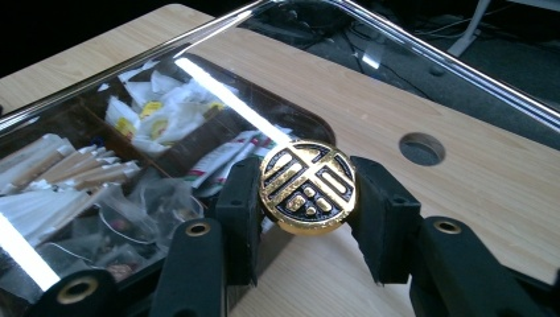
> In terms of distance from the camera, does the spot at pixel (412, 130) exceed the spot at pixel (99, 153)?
yes
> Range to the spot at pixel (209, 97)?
The depth is 319mm.
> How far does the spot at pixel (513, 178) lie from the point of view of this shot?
Roughly 292mm.
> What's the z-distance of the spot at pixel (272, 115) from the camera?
295mm from the camera.
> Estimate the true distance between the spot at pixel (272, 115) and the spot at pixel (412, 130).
I get 172mm.
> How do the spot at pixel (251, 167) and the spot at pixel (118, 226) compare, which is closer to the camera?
the spot at pixel (251, 167)
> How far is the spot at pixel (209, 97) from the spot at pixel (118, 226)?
It's about 164mm.
